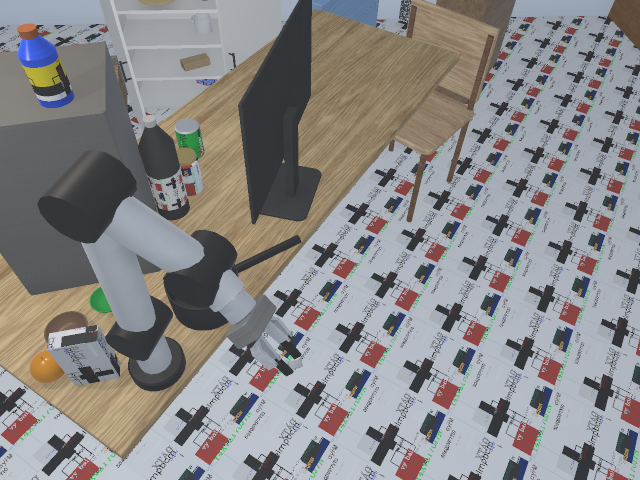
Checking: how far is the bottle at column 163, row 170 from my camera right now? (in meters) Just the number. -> 1.30
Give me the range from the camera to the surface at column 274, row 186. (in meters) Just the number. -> 1.52
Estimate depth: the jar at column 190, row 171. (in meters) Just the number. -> 1.42
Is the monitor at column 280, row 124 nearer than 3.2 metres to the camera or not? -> Yep.
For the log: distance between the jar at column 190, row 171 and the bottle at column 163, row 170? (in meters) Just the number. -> 0.13
